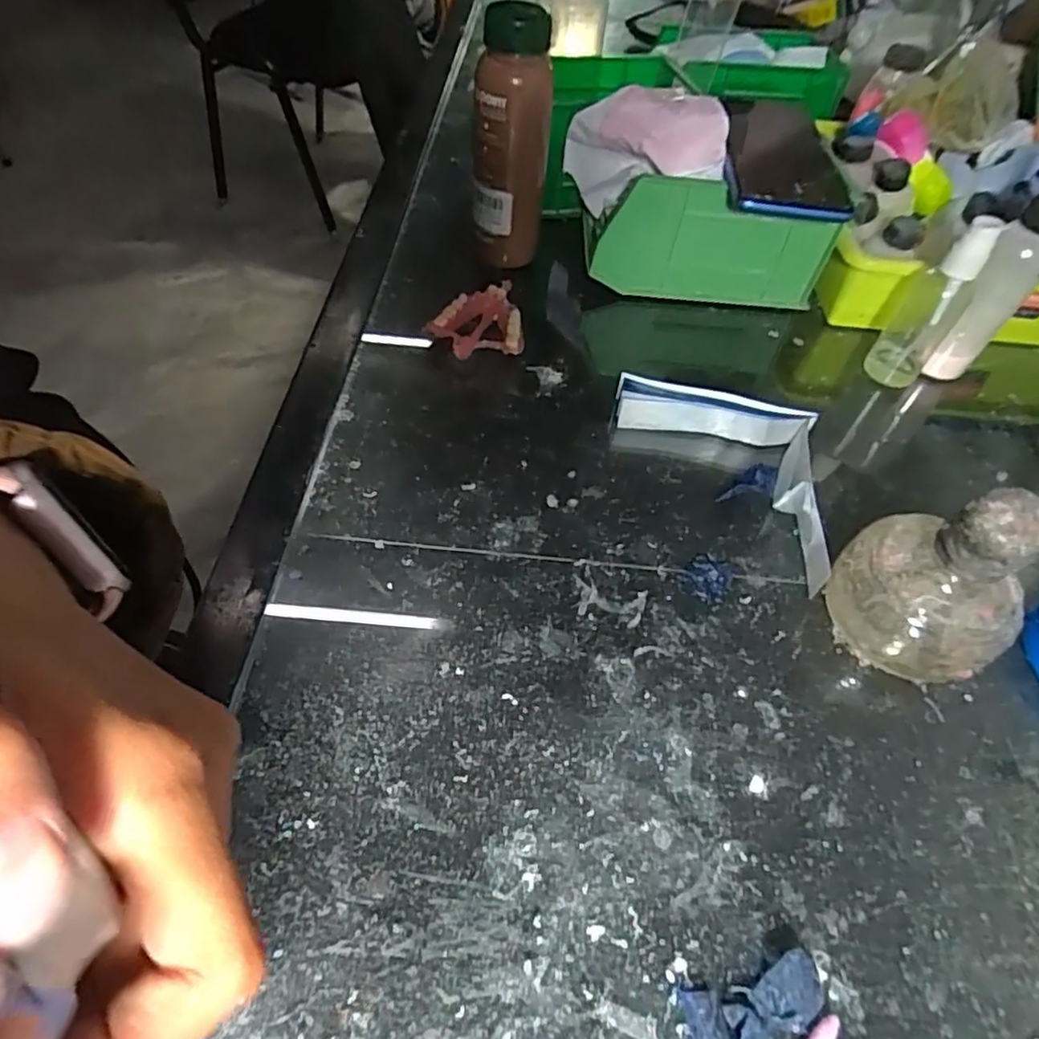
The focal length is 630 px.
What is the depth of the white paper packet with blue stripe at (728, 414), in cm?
38.4
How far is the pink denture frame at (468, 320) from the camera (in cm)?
43.0
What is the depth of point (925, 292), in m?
0.387
